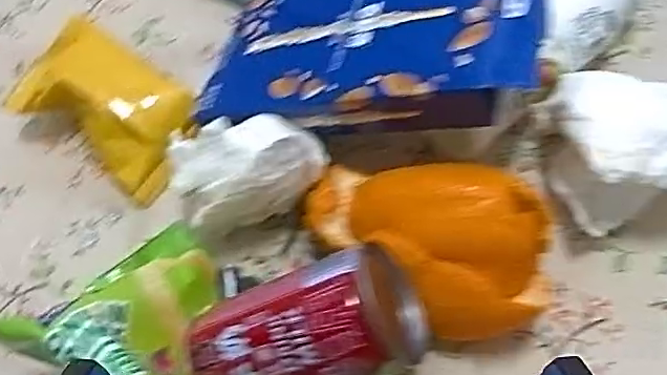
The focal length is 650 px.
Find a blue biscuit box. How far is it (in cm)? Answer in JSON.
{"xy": [385, 49], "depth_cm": 28.3}
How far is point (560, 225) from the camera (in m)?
0.306
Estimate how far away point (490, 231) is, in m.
0.259
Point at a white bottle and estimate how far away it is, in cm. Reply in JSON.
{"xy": [595, 4], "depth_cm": 31.8}
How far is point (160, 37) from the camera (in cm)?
39.0
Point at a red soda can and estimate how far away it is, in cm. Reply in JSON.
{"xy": [303, 334], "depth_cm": 22.7}
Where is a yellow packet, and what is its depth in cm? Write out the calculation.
Location: (107, 98)
Edges: (86, 143), (147, 60)
Size in the image = sqrt((147 - 86)^2 + (143 - 60)^2) = 103 px
Real size ≈ 5.7 cm
Depth = focal length * real size / size in the image = 650 * 5.7 / 103 = 36.0 cm
